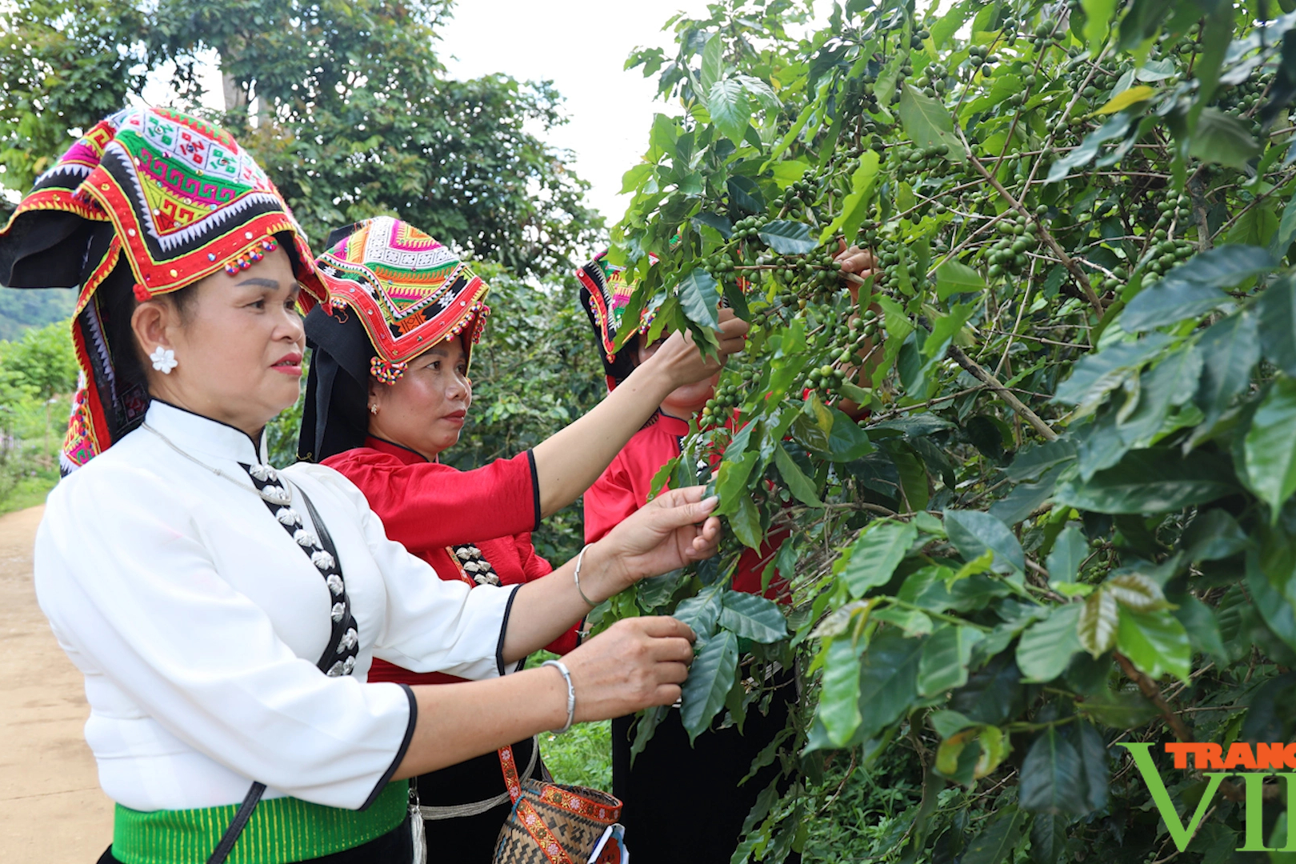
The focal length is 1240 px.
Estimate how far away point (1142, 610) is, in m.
0.90
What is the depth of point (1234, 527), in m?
0.89
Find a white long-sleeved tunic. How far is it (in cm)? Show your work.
Pixel: (238, 623)
Endpoints: (40, 526), (414, 710)
Apparent size = sqrt((414 - 40)^2 + (710 - 526)^2) = 417 px
Actual size: about 46.0 cm
Distance = focal length * actual size / apparent size = 1240 * 46.0 / 417 = 136.8 cm
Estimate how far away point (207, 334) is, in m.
1.48
